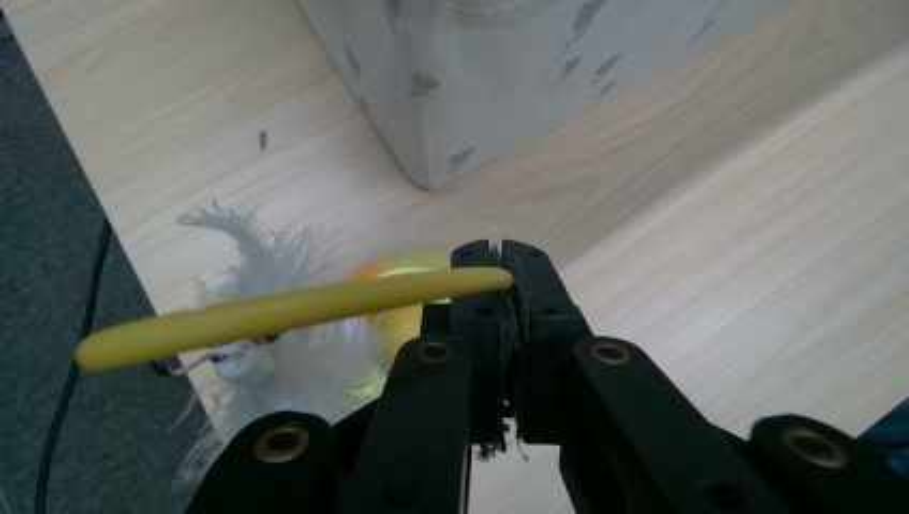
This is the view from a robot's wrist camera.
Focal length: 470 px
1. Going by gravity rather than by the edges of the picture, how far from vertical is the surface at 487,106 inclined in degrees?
1
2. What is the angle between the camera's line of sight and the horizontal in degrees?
78
